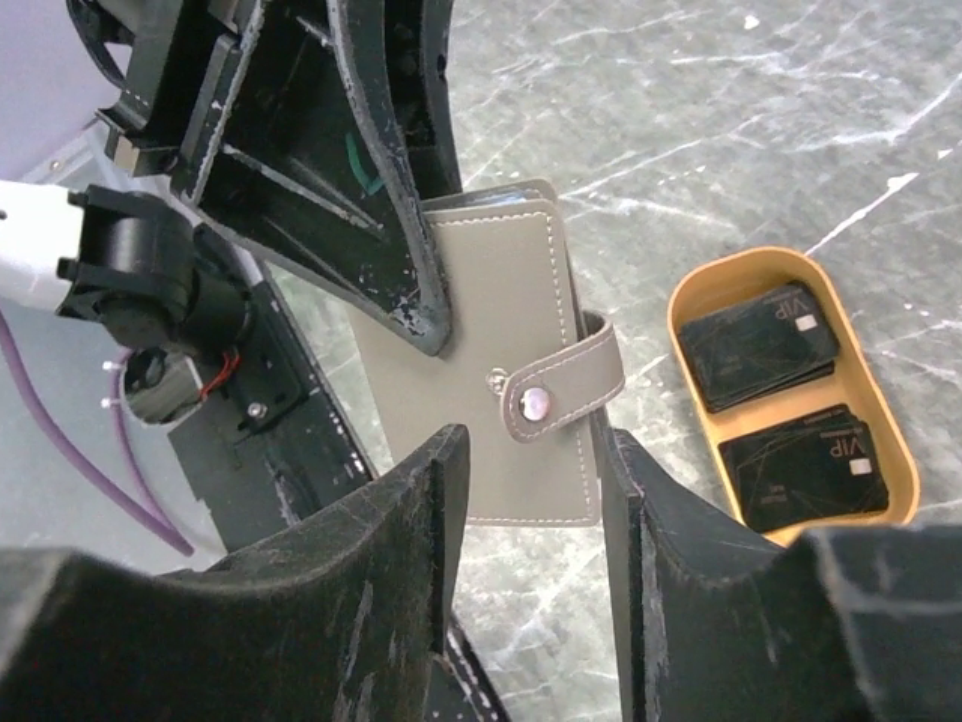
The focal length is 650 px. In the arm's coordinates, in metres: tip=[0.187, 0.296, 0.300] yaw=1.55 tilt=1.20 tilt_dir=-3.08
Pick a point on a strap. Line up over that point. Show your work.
Strap: at (564, 387)
Where the gripper would land: (581, 476)
Gap right in the image ≈ -0.001 m
Gap up in the image ≈ 0.023 m
Image right, in the arm's axes = (cos(yaw), sin(yaw)) = (cos(1.55), sin(1.55)) = (0.021, 1.000)
Image up, in the arm's axes = (-sin(yaw), cos(yaw)) = (-1.000, 0.021)
Move = gap right × image right + gap up × image up = -0.001 × (0.021, 1.000) + 0.023 × (-1.000, 0.021) = (-0.023, -0.001) m
Target = tip + move = (0.187, 0.296) + (-0.023, -0.001) = (0.164, 0.295) m
Distance to move = √((-0.023)² + (-0.001)²) = 0.023 m
Lined up already (within 0.02 m)? 0.023 ≥ 0.02, so no
